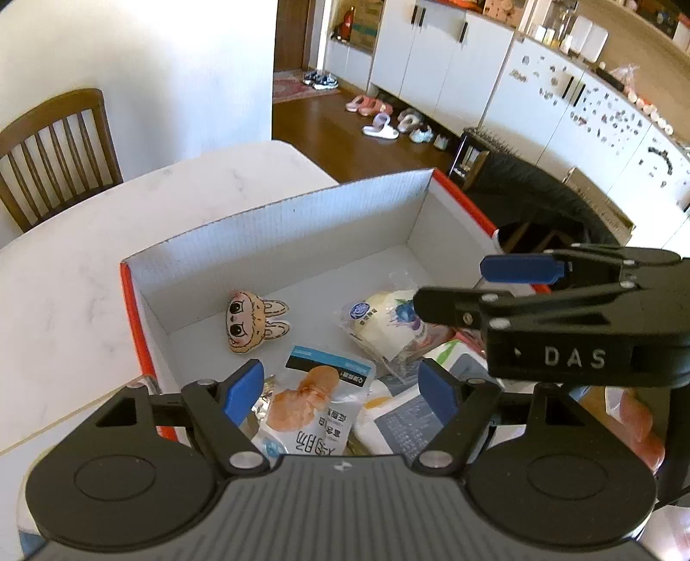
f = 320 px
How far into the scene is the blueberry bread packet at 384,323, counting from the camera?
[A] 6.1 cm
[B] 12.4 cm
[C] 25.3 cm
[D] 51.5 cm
C

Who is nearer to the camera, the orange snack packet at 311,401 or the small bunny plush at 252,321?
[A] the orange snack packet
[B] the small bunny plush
A

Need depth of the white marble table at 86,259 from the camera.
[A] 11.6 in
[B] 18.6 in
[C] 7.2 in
A

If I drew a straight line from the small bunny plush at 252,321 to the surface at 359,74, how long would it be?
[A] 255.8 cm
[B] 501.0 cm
A

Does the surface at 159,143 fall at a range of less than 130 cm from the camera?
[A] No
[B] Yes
B

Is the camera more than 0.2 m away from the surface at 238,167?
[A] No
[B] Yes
B

